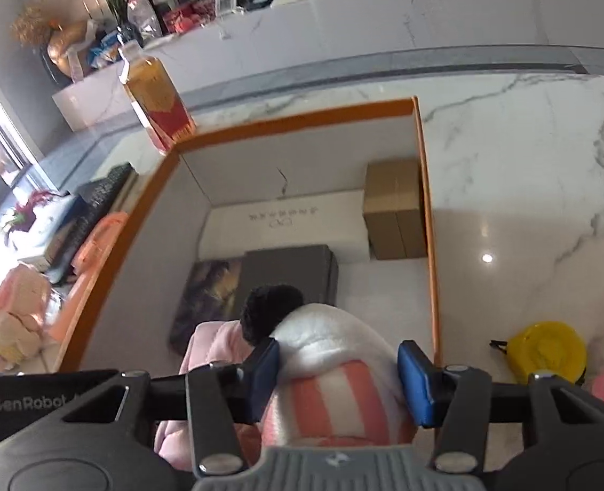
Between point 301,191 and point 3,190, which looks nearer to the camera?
point 301,191

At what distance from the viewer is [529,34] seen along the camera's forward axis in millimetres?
1318

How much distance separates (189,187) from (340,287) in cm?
16.7

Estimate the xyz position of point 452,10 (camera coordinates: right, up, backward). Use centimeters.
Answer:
(59.2, 97.1, -134.9)

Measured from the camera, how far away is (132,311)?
0.274 metres

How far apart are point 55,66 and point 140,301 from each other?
250.2cm

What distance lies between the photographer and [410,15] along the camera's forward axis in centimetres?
141.9

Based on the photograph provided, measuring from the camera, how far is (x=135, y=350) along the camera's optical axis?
0.272m

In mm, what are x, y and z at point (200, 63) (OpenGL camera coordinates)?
(-518, 900, -1799)

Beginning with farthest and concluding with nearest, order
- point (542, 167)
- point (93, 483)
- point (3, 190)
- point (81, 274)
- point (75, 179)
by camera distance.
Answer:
1. point (3, 190)
2. point (75, 179)
3. point (81, 274)
4. point (542, 167)
5. point (93, 483)

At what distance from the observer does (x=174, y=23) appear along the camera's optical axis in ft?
5.871

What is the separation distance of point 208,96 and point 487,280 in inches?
70.79

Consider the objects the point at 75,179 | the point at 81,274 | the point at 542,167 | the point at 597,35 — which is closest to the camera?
the point at 542,167

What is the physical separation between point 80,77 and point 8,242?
71.02 inches

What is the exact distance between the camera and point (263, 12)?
1550 millimetres

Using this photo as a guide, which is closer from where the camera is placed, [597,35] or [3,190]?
[597,35]

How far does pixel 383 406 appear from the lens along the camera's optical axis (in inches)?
4.41

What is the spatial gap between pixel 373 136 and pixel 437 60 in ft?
4.560

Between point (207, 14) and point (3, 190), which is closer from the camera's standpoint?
point (207, 14)

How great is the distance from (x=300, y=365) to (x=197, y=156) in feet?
0.899

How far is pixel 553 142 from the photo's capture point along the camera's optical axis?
1.197ft

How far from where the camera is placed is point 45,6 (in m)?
1.773

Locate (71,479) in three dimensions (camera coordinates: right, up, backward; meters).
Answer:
(-0.038, -0.037, -0.048)
